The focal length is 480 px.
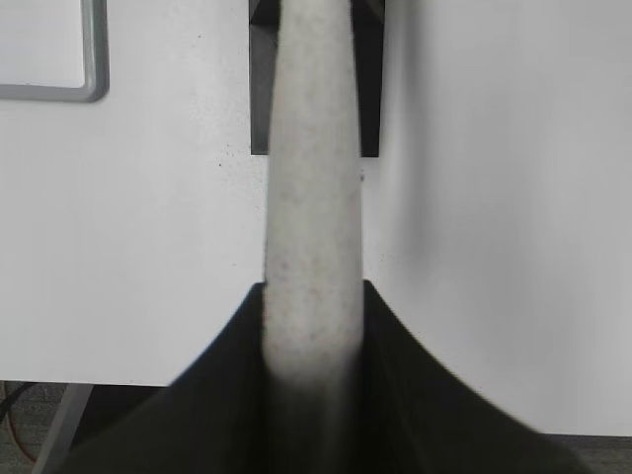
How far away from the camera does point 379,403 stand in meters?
0.074

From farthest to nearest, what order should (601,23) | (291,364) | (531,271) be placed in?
(531,271), (601,23), (291,364)

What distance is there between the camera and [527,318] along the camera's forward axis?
0.320 meters

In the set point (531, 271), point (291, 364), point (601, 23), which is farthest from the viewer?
point (531, 271)

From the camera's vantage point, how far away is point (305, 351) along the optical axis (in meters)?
0.080

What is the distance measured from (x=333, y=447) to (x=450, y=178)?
24.2cm

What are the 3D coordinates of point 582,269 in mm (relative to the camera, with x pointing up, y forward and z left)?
(-32, 312, -169)

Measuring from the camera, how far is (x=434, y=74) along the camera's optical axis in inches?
11.34

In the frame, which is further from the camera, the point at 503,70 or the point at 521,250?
the point at 521,250

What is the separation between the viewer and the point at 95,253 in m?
0.317

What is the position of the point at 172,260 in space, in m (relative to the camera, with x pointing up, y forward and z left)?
(-0.027, 0.317, 0.095)

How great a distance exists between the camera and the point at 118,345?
1.084 ft

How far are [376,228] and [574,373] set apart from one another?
0.167 m

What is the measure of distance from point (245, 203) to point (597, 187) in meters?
0.218

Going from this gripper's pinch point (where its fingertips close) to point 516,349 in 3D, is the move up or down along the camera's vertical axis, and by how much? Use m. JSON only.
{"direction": "down", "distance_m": 0.061}

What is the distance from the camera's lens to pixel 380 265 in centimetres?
31.5

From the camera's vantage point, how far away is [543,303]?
318mm

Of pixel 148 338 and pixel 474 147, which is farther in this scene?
pixel 148 338

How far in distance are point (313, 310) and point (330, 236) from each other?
0.013 meters

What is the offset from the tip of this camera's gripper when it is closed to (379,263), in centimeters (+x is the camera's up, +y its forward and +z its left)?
(-0.3, 19.3, -4.1)

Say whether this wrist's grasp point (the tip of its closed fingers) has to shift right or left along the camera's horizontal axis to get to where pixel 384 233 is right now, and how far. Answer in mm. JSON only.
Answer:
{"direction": "right", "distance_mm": 44}

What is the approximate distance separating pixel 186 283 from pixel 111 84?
0.433ft

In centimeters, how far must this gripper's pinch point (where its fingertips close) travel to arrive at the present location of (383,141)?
19.5

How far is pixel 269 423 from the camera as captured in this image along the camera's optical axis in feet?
0.279

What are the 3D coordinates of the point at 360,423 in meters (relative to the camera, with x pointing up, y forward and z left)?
(-0.037, 0.088, -0.008)

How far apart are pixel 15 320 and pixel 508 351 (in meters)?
0.331
